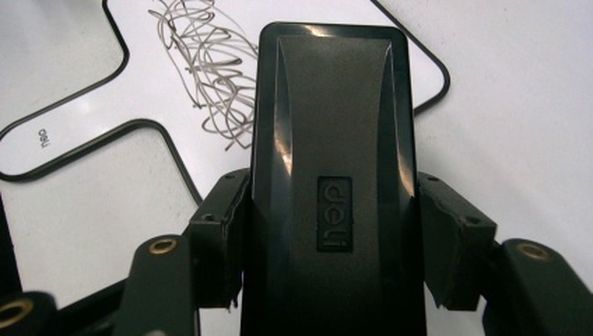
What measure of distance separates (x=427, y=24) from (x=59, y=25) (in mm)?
258

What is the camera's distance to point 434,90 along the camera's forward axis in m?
0.174

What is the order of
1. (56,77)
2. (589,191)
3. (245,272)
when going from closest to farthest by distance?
(245,272)
(589,191)
(56,77)

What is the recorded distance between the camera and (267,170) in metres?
0.077

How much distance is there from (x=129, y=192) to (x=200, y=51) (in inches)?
3.85

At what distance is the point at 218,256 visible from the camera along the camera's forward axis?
2.40 inches

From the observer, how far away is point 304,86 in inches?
3.20

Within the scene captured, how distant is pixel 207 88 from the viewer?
183 millimetres

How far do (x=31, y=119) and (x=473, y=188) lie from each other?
0.255m

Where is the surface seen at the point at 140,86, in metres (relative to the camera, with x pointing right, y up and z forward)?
(-0.096, 0.050, 0.187)

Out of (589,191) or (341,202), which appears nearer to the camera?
(341,202)

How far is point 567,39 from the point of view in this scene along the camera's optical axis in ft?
0.615

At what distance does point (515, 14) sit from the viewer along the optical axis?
19.8 cm

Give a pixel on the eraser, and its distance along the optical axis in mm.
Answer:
(329,182), 76 mm

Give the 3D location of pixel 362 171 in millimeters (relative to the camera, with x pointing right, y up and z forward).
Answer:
(17, -1, 76)

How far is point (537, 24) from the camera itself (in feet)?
0.635

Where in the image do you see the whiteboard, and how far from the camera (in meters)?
(140, 105), 0.181 meters

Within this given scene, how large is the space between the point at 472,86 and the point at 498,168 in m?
0.053

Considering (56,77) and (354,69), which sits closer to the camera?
(354,69)
